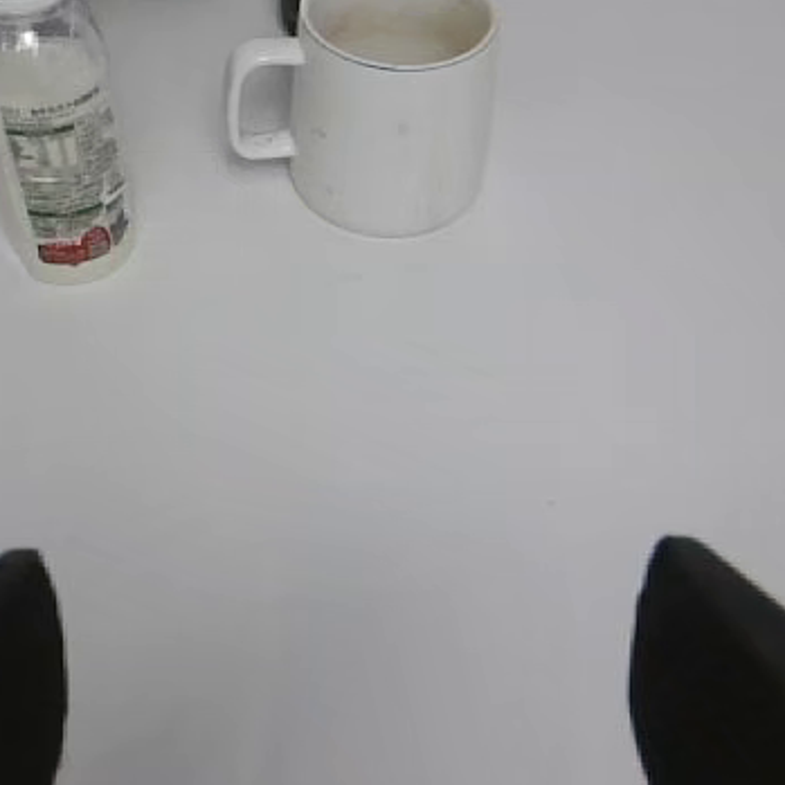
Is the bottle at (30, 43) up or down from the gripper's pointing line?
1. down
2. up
2. up
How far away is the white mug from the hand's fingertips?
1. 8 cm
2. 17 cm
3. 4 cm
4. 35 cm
4. 35 cm
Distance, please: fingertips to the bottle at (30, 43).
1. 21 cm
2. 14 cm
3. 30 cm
3. 30 cm
